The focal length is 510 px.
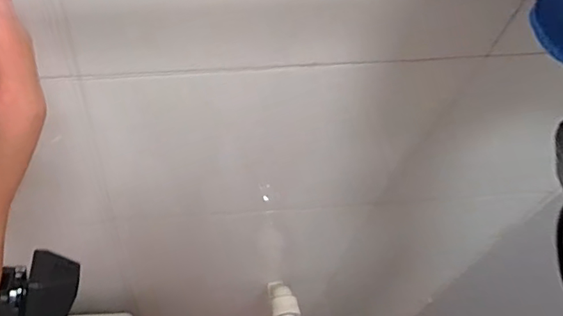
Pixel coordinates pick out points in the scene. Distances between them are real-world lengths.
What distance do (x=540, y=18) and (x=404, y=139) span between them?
1.112ft

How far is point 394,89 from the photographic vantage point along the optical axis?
580 millimetres

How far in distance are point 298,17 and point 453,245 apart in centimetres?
57.3

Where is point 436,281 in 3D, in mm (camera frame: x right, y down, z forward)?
(257, 212, 957)

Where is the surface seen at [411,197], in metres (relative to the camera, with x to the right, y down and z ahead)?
(0.155, 0.048, 0.680)

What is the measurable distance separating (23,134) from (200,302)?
774 mm

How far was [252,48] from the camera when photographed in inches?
16.16

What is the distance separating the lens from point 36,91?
22.8 centimetres

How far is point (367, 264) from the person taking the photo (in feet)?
3.176

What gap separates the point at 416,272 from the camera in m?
0.957

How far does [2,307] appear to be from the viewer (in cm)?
26.4

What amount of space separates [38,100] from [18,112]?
0.012 meters

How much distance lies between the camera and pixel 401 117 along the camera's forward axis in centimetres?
59.7

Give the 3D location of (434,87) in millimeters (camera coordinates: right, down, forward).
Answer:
(151, -73, 555)

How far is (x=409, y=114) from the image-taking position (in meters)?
0.590

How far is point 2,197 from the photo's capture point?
9.11 inches

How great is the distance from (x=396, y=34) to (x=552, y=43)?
152mm
